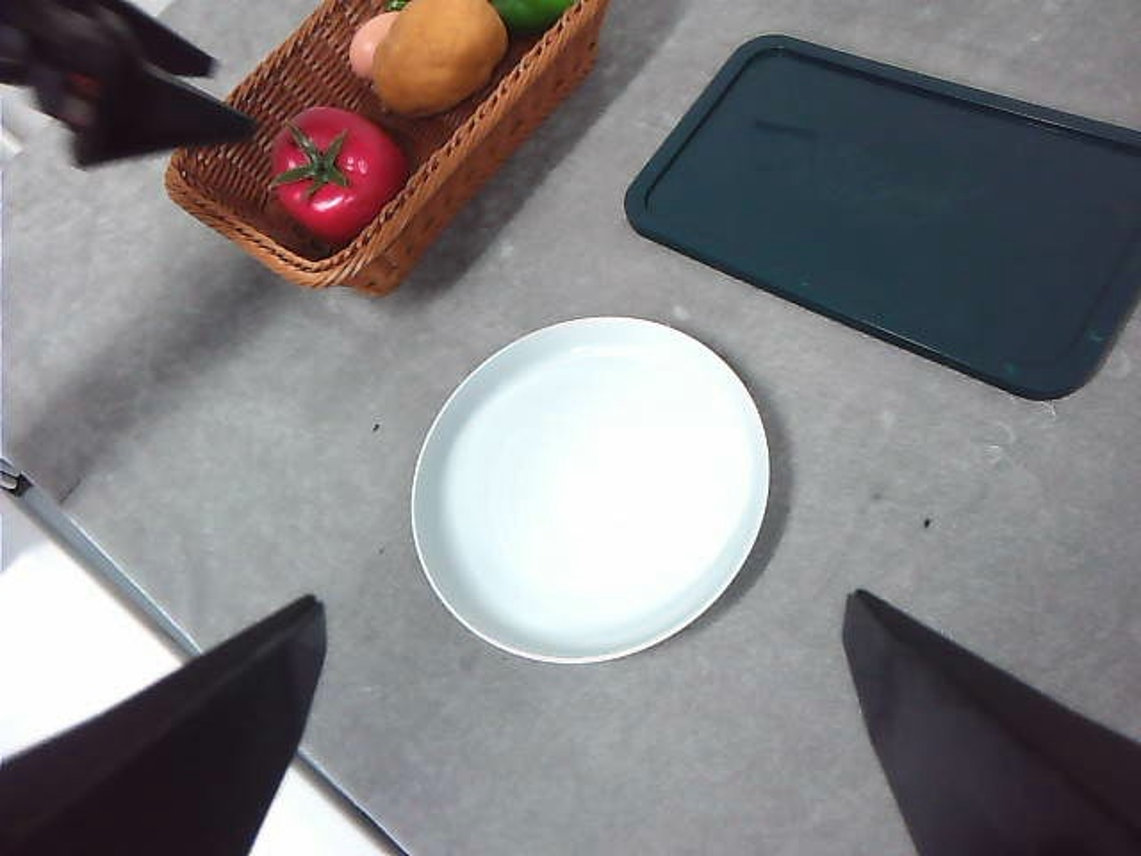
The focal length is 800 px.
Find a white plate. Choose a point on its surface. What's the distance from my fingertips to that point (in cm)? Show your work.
Where the fingertips would meet: pixel (591, 618), depth ≈ 12.3 cm
White plate: pixel (594, 484), depth ≈ 41.6 cm
Ahead = object depth − fingertip depth = 41.6 − 12.3 = 29.3 cm
Right of the fingertips ≈ 0.4 cm
Down from the fingertips ≈ 0.1 cm
Straight-line distance = √(ahead² + right² + down²) = √(29.3² + 0.4² + 0.1²) = 29.3 cm
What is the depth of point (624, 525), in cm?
40.2
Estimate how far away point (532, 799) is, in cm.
36.2
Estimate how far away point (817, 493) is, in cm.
38.8
